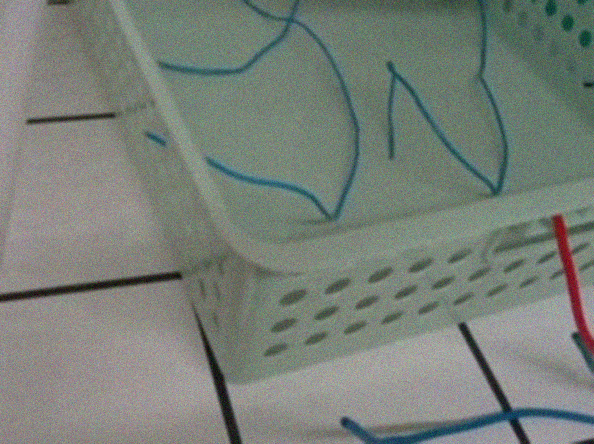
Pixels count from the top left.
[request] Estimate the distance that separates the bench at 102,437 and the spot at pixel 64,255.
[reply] 79mm
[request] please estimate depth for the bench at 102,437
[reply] 223mm
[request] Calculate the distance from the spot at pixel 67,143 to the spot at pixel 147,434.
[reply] 147mm
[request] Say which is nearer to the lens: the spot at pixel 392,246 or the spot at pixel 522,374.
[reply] The spot at pixel 392,246
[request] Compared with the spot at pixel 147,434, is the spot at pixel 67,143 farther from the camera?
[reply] Yes
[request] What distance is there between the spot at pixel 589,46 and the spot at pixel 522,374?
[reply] 193mm
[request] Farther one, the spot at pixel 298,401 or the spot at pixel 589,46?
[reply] The spot at pixel 589,46
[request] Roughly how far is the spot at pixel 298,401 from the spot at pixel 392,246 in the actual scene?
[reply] 83mm
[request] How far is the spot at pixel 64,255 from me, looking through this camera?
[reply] 271mm
